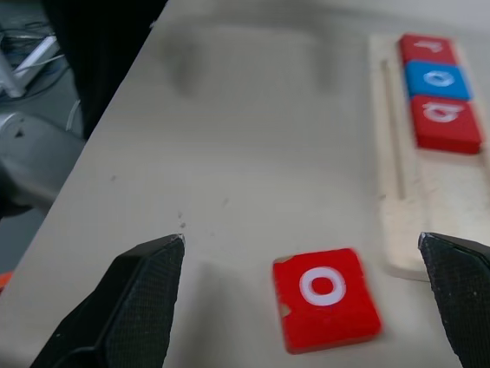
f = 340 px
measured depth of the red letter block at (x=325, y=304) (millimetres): 106
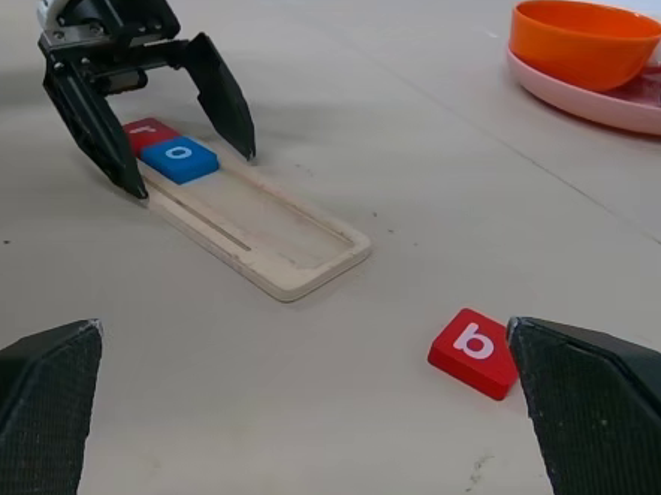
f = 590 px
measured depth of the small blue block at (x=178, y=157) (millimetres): 309
